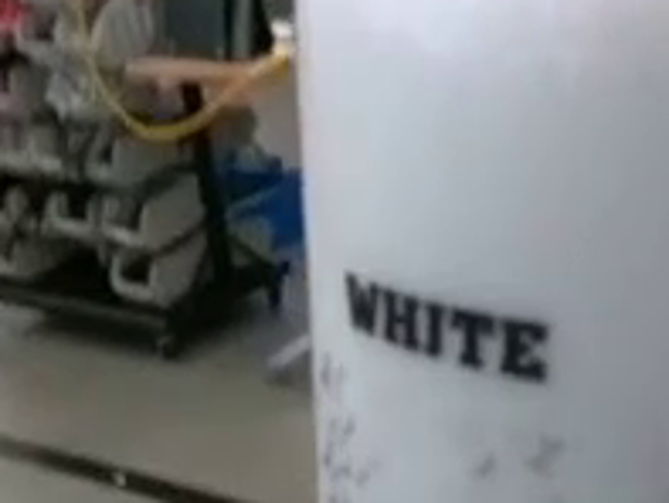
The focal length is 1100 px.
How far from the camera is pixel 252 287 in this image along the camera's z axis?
329.8cm

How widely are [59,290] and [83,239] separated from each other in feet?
0.674

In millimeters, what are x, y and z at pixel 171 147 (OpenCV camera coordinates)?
(-399, -257, 2972)

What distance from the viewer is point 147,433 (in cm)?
267.0

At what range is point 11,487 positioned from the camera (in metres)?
2.510

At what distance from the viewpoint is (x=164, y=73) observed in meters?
2.685

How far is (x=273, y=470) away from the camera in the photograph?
7.876ft

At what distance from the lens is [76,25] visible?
9.064ft

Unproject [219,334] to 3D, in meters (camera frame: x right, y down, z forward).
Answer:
(-0.309, 0.239, 3.193)

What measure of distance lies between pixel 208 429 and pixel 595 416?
262.9 cm

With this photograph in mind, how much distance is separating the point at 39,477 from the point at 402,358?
2603 mm

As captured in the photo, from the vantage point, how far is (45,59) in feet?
9.539

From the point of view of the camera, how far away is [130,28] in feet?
9.095

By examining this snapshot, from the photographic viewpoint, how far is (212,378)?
2.897m

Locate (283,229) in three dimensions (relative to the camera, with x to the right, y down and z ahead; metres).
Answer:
(-0.139, -0.061, 3.439)
